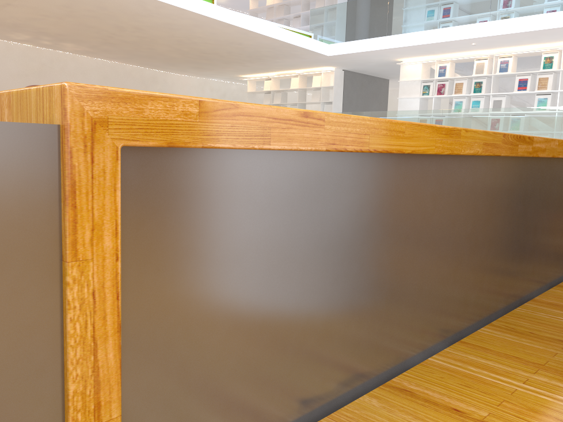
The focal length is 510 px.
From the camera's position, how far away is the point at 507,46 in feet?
27.9

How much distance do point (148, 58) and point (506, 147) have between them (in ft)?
37.5

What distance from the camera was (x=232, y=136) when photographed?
0.53m

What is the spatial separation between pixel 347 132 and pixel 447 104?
1418 cm

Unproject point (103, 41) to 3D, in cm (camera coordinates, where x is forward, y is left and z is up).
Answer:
(1008, 352, 336)

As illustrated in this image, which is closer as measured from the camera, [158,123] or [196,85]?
[158,123]

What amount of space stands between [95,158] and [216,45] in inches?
391

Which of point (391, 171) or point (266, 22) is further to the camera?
point (266, 22)

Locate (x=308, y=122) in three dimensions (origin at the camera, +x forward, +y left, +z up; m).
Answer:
(0.61, -0.03, 0.11)

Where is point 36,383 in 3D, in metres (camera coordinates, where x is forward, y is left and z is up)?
(0.42, 0.20, -0.14)

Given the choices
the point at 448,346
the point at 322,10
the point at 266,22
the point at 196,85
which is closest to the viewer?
the point at 448,346

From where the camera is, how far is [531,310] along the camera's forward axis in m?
1.22

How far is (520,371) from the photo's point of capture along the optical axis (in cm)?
87

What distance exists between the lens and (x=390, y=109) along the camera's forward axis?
15083 mm

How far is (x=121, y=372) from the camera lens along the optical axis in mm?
465

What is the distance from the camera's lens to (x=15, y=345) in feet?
1.32

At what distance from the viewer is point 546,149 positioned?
1270 millimetres

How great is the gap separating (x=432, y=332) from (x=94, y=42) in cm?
1066

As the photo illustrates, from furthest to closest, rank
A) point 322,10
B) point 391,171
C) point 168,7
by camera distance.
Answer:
point 322,10, point 168,7, point 391,171

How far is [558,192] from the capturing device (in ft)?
4.64

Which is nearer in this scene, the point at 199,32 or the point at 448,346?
the point at 448,346

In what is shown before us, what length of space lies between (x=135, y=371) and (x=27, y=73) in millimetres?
11690

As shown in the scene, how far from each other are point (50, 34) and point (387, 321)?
10.5 metres
